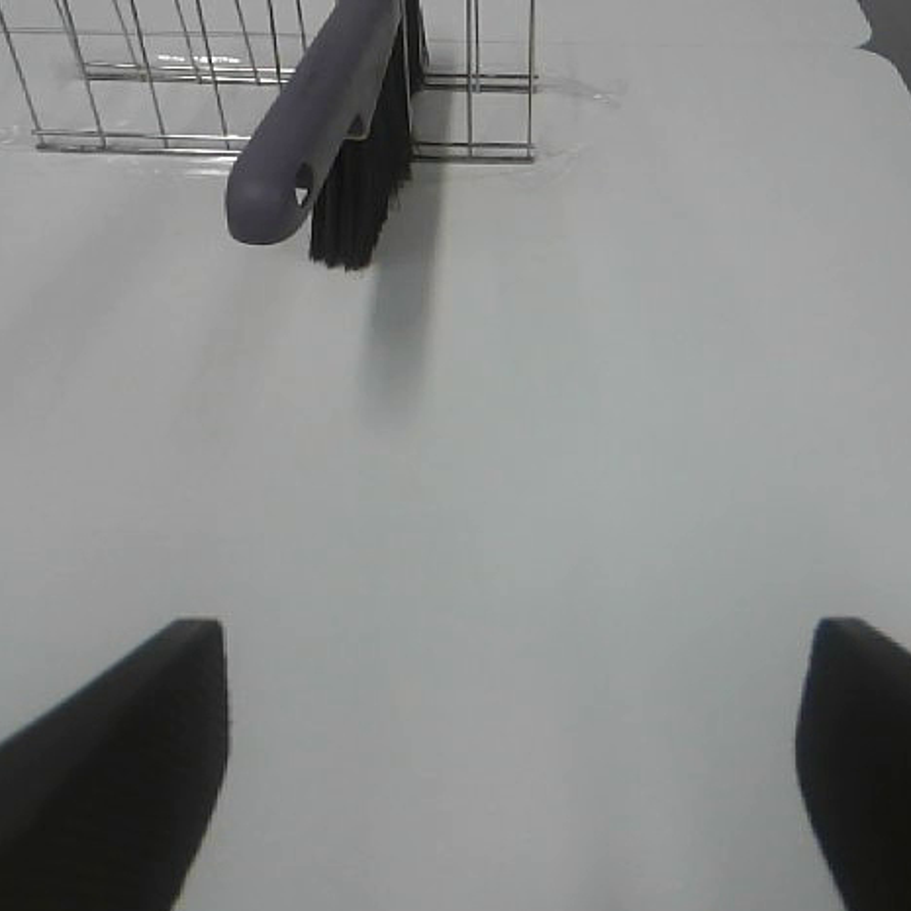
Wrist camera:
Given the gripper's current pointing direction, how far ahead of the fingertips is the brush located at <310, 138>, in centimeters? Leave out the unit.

30.2

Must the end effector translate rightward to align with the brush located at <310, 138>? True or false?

False.

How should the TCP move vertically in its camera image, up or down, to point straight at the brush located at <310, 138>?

up

